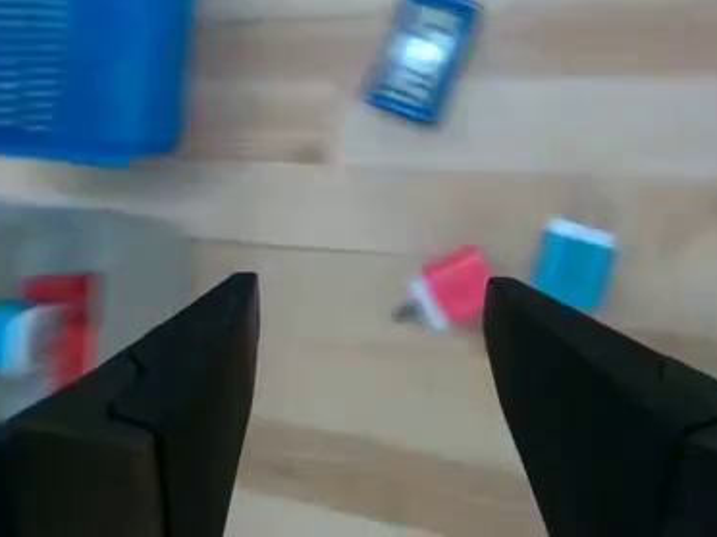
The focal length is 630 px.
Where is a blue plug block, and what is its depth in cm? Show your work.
Location: (573, 264)
Edge pixels: (539, 253), (610, 277)
Size in pixels = √((610 − 539)² + (277 − 253)²) = 75 px
Physical size ≈ 2.9 cm
Depth = focal length × physical size ÷ size in pixels = 630 × 2.9 ÷ 75 = 24.4 cm
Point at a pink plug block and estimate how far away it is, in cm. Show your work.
Location: (450, 285)
Edge pixels: (418, 308), (488, 271)
Size in pixels = √((488 − 418)² + (308 − 271)²) = 79 px
Physical size ≈ 3.5 cm
Depth = focal length × physical size ÷ size in pixels = 630 × 3.5 ÷ 79 = 27.9 cm
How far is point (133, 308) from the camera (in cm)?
35.3
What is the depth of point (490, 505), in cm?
29.3
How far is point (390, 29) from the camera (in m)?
0.32
